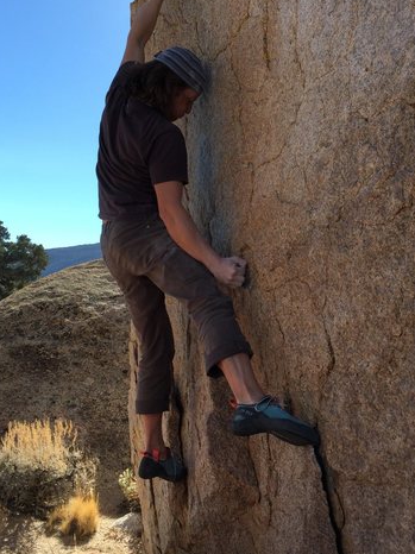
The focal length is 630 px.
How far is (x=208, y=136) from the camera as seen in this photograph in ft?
10.3

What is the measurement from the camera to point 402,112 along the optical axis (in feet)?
6.59

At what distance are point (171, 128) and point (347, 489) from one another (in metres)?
1.65

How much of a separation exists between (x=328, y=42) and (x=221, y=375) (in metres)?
1.35

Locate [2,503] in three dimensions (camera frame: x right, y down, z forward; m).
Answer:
(-2.04, 2.25, 6.43)

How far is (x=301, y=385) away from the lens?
2.45 meters

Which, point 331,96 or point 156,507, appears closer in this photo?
point 331,96

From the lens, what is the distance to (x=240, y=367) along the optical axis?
2434 mm

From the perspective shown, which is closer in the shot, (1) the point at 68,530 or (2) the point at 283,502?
(2) the point at 283,502

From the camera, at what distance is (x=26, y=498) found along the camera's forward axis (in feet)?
21.9

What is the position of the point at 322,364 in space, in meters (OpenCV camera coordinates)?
(0.43, 0.32, 2.34)

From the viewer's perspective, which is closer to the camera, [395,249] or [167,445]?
[395,249]

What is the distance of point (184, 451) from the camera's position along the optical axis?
10.6 feet

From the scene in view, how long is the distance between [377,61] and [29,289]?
9951mm

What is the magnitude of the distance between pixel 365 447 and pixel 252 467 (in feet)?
2.38

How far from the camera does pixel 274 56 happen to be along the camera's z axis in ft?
8.61

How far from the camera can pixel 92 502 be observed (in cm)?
635

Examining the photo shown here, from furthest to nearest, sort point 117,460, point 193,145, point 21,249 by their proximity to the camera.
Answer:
1. point 21,249
2. point 117,460
3. point 193,145

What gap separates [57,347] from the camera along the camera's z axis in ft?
32.8

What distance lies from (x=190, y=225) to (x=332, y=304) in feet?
2.44

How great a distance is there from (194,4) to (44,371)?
7.51m

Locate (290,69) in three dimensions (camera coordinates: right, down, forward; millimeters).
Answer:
(337, -841, 2514)

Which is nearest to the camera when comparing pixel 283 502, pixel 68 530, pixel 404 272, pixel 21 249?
pixel 404 272
